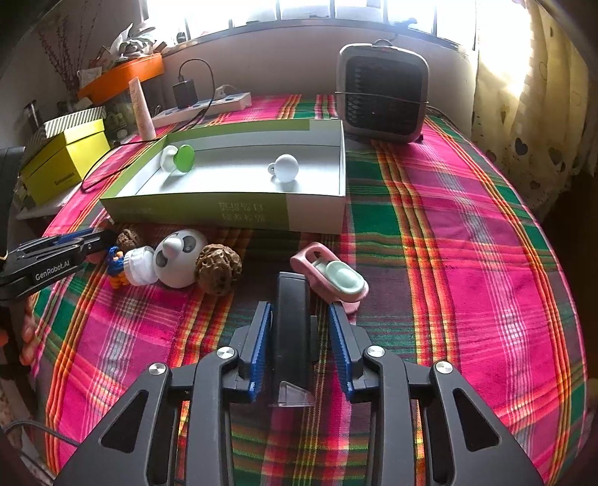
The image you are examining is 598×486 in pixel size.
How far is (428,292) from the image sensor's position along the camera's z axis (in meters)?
0.130

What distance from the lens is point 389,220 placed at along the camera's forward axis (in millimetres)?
173

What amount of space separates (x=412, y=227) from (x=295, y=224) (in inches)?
3.66

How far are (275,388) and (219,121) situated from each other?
429 mm

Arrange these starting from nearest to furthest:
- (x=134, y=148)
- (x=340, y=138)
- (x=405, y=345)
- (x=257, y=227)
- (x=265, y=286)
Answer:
1. (x=405, y=345)
2. (x=265, y=286)
3. (x=257, y=227)
4. (x=340, y=138)
5. (x=134, y=148)

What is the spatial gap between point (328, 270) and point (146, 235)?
16.7 cm

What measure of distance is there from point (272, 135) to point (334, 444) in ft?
0.954

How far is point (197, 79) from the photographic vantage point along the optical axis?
49.2 cm

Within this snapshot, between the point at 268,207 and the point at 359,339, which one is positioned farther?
the point at 268,207

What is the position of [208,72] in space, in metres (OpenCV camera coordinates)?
(-0.255, -0.515, 0.479)

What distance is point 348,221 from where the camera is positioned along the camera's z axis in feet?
0.569

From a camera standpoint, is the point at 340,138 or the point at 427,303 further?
the point at 340,138

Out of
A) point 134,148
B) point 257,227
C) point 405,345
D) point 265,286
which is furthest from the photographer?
point 134,148

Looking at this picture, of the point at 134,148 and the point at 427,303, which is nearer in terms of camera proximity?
the point at 427,303

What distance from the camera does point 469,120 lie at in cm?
44.0

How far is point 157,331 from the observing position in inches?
4.85

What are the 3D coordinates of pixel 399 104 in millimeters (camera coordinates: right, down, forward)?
(124, -178, 217)

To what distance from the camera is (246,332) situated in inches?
3.61

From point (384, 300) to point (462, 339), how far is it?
5.9 centimetres

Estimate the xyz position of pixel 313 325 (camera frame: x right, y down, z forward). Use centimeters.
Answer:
(0.8, 3.6, 10.6)

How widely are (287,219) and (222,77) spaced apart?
2.011 ft

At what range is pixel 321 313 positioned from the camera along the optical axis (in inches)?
5.07

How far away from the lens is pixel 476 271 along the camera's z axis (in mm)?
136
